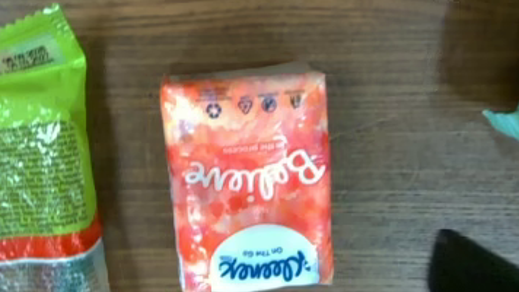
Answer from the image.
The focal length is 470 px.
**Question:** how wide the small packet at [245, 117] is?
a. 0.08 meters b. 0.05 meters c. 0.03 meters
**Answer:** b. 0.05 meters

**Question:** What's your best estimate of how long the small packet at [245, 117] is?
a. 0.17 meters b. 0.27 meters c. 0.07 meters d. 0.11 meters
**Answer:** c. 0.07 meters

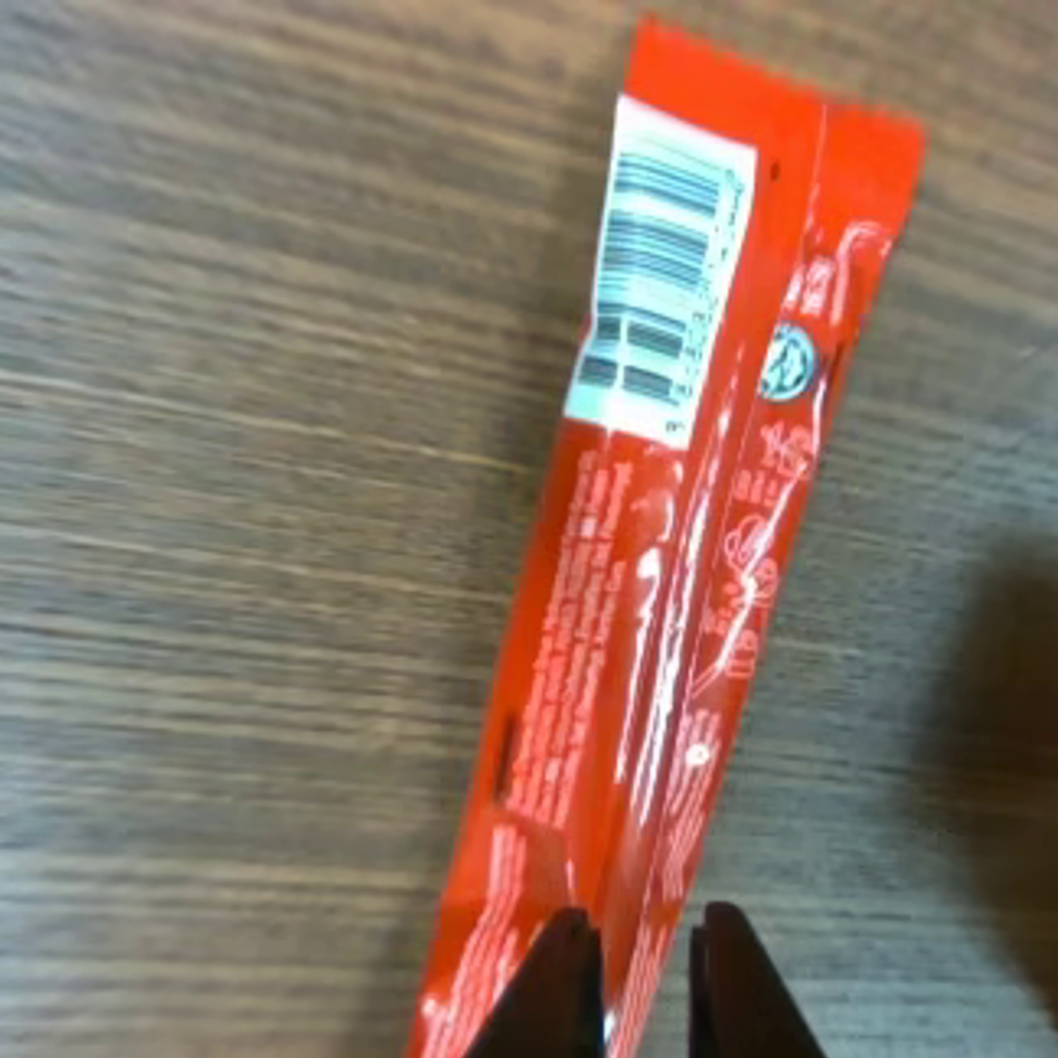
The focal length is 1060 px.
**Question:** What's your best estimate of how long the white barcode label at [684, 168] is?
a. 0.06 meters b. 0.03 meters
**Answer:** b. 0.03 meters

